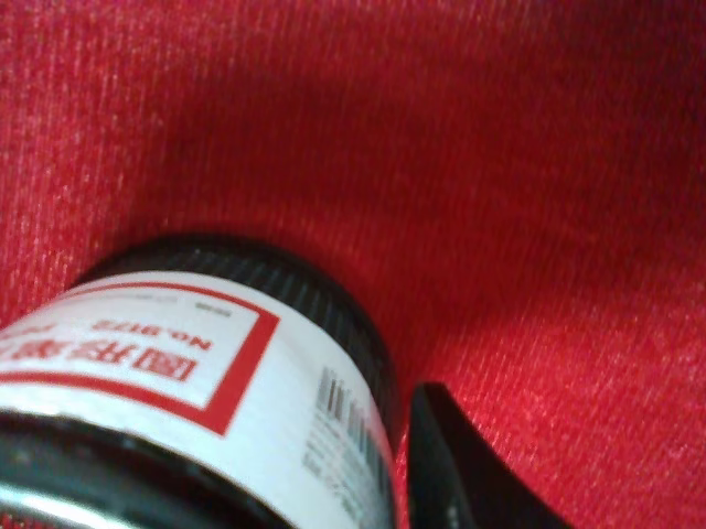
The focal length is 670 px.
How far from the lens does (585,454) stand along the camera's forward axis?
6.52 inches

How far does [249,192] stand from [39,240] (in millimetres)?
47

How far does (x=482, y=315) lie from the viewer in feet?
0.502

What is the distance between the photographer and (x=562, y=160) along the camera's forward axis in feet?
0.465

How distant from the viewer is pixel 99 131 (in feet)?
0.457

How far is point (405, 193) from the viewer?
144 mm

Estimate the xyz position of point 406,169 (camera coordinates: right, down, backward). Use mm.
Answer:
(11, -19, -142)

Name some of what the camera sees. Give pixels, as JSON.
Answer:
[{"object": "pen cup", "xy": [222, 375]}]

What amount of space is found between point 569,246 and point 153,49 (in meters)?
0.096

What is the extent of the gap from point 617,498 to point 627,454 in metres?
0.013

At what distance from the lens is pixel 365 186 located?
0.143 meters

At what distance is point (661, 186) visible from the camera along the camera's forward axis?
0.144m

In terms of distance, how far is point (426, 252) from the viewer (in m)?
0.148

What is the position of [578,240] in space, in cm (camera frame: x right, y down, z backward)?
(4.9, -0.4, -14.8)
